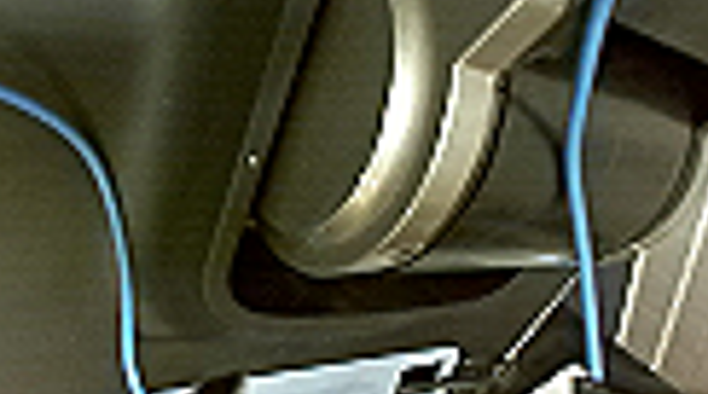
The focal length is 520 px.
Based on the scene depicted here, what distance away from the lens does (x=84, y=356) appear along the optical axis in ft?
0.665

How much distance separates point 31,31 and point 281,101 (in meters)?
0.081

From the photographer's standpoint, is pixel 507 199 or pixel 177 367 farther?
pixel 177 367

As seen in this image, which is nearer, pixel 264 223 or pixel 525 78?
pixel 525 78

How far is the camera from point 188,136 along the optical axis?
0.597 feet

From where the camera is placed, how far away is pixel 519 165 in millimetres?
156

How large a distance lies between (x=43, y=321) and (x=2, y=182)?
0.058 metres

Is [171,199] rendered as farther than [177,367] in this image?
No

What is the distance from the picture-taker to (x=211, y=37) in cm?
17.2

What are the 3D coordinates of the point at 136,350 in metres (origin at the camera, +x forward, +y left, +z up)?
(0.215, 0.093, -0.066)

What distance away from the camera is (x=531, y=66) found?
14.8cm

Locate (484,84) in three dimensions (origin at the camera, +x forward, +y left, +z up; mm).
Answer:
(138, -33, 29)

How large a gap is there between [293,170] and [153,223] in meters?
0.061

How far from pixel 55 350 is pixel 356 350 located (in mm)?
162

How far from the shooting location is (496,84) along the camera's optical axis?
14.0cm

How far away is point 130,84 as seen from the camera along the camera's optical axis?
174 mm

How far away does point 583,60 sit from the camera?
135 mm

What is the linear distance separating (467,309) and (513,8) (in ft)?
0.689

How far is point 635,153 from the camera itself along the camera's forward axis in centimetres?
19.3

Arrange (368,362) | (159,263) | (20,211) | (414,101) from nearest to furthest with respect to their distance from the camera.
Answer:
1. (414,101)
2. (20,211)
3. (159,263)
4. (368,362)

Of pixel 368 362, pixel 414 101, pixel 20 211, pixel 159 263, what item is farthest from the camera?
pixel 368 362

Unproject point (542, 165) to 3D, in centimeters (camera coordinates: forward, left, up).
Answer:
(16.3, -5.7, 1.0)

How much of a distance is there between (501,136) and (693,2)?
57 mm
